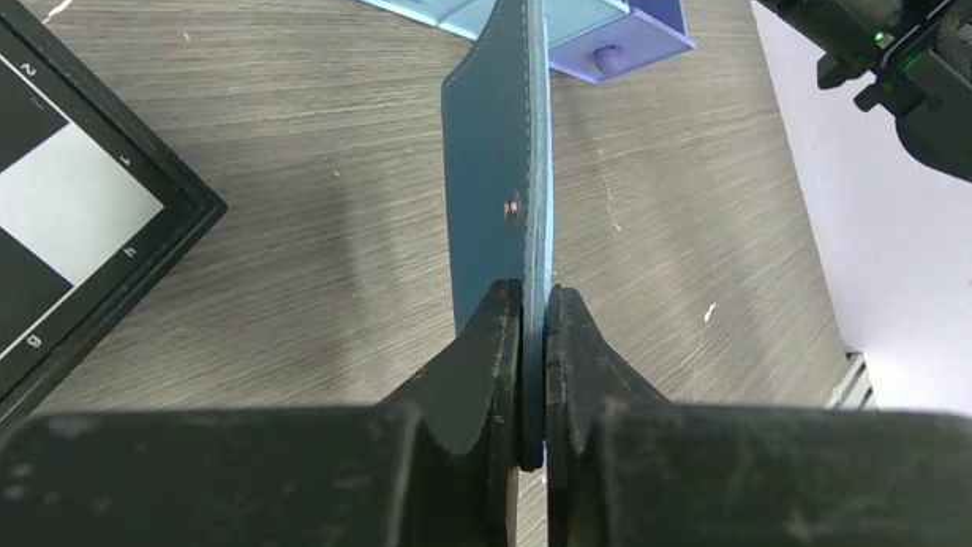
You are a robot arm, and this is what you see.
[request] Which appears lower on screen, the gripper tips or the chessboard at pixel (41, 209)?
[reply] the gripper tips
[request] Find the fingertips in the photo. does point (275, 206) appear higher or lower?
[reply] higher
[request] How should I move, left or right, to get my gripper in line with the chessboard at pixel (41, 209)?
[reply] left
